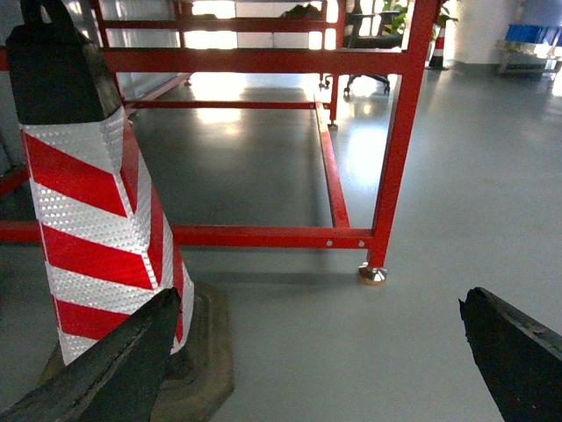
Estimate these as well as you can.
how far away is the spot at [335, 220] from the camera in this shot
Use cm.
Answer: approx. 93.6cm
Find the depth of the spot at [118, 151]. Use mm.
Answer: approx. 490mm
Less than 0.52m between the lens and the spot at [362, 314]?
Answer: no
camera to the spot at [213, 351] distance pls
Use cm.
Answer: approx. 71.8cm
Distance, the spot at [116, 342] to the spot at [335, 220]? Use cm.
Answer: approx. 87.9cm
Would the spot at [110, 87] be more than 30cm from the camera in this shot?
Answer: yes
